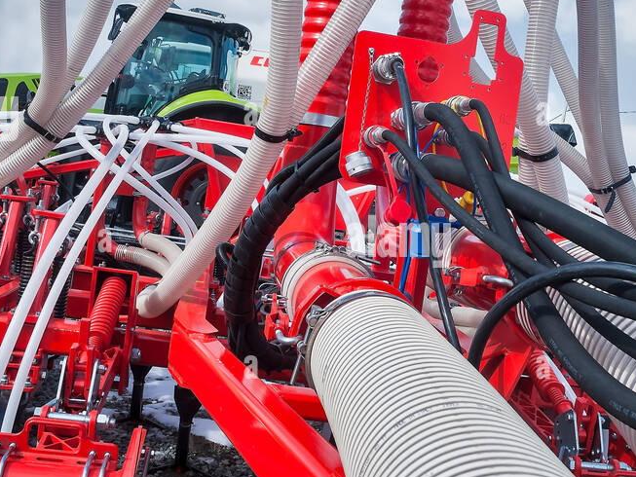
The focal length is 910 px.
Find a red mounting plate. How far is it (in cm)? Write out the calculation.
Location: (430, 83)
Edges: (348, 105), (521, 60)
Size in pixels = √((521 - 348)² + (105 - 60)²) = 179 px
Actual size ≈ 30.9 cm
Depth = focal length · actual size / size in pixels = 910 · 30.9 / 179 = 157.1 cm
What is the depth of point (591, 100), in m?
2.497
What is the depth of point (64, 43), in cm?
239.0
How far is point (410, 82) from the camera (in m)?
1.549
